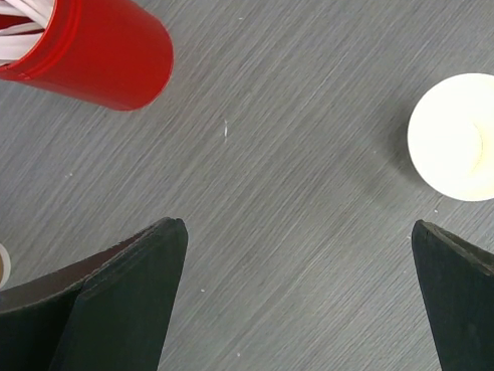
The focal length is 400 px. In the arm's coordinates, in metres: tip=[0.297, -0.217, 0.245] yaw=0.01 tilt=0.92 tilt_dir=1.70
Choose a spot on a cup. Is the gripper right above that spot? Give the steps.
Cup: pixel (474, 137)
Spot straight below the gripper: (338, 206)
Error right in the image ≈ 0.124 m
Error up in the image ≈ 0.063 m
Image right, in the arm's axes = (cos(yaw), sin(yaw)) = (cos(0.01), sin(0.01)) = (1.000, 0.010)
Image up, in the arm's axes = (-sin(yaw), cos(yaw)) = (-0.010, 1.000)
Move = error right × image right + error up × image up = 0.124 × (1.000, 0.010) + 0.063 × (-0.010, 1.000) = (0.123, 0.064) m
New position = tip + move = (0.297, -0.217) + (0.123, 0.064) = (0.420, -0.153) m
Distance to move = √(0.123² + 0.064²) = 0.139 m
Lined up (within 0.02 m)? 0.139 ≥ 0.02, so no
